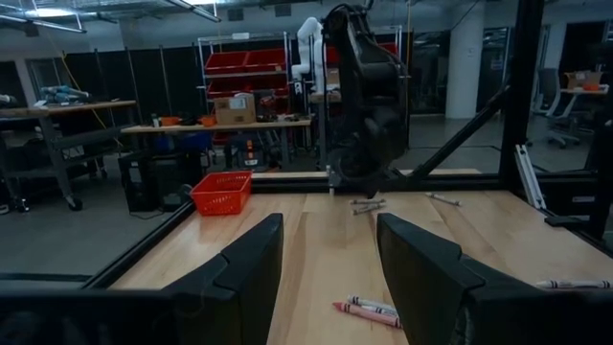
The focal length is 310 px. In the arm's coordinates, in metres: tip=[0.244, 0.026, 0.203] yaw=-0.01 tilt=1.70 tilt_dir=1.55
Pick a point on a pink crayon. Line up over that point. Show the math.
Pink crayon: at (348, 308)
Spot straight below the gripper: below the picture
Gap right in the picture ≈ 0.026 m
Gap up in the picture ≈ 0.226 m
Picture right, in the arm's axes = (cos(yaw), sin(yaw)) = (cos(-0.01), sin(-0.01)) = (1.000, -0.010)
Picture up, in the arm's axes = (-sin(yaw), cos(yaw)) = (0.010, 1.000)
Move = gap right · picture right + gap up · picture up = 0.026 · (1.000, -0.010) + 0.226 · (0.010, 1.000) = (0.028, 0.226) m
Target = tip + move = (0.244, 0.026) + (0.028, 0.226) = (0.272, 0.252) m
Length of the move = √(0.028² + 0.226²) = 0.228 m
Already lined up (within 0.02 m)? 0.228 ≥ 0.02, so no
